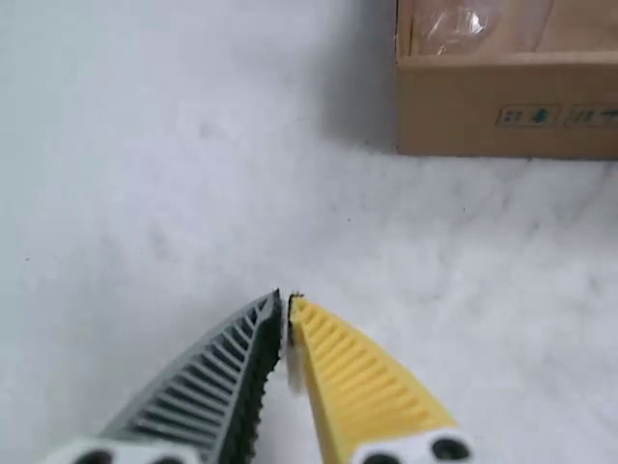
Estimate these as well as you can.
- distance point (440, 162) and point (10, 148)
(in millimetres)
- I'd say 225mm.
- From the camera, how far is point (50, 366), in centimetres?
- I'd say 18.2cm.
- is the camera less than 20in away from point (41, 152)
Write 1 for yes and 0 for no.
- 1
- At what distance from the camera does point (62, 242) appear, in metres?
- I'd say 0.205m.
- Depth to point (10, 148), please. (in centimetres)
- It's about 23.7cm away.
